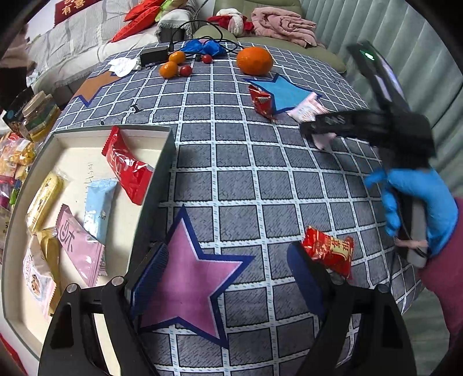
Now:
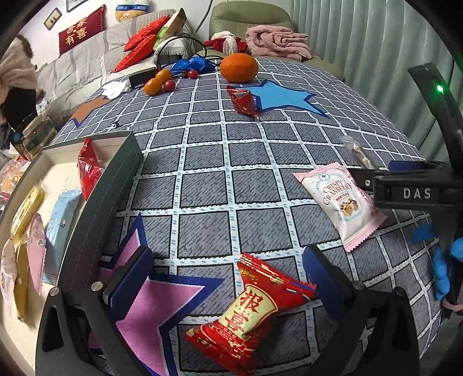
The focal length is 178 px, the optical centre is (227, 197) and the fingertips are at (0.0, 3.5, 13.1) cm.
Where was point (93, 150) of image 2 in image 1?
[122, 139]
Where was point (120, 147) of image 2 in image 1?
[164, 144]
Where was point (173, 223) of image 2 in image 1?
[214, 213]
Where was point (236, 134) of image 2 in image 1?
[257, 136]
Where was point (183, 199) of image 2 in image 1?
[220, 193]
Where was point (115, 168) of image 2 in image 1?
[160, 164]
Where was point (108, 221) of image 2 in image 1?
[155, 211]
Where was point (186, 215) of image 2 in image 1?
[224, 207]
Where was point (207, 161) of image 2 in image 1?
[236, 160]
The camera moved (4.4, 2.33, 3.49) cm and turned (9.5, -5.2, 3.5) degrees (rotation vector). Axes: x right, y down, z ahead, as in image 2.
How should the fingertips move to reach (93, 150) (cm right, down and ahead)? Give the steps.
Same point in image 1: (122, 139)
Lens distortion: too large to triangulate
Estimated depth ~ 14.9 cm
Right of the camera ~ -14.7 cm
Down from the camera ~ -5.2 cm
Offset = (right, down, depth) - fingertips = (-14.7, -5.2, 14.9) - (0.0, 3.5, 13.1) = (-14.7, -8.7, 1.8) cm
Is that point where the fingertips would close? no
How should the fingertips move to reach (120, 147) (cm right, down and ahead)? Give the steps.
Same point in image 1: (164, 144)
Lens distortion: too large to triangulate
Estimated depth ~ 12.5 cm
Right of the camera ~ -8.9 cm
Down from the camera ~ -4.2 cm
Offset = (right, down, depth) - fingertips = (-8.9, -4.2, 12.5) - (0.0, 3.5, 13.1) = (-8.9, -7.7, -0.6) cm
Is that point where the fingertips would close? no
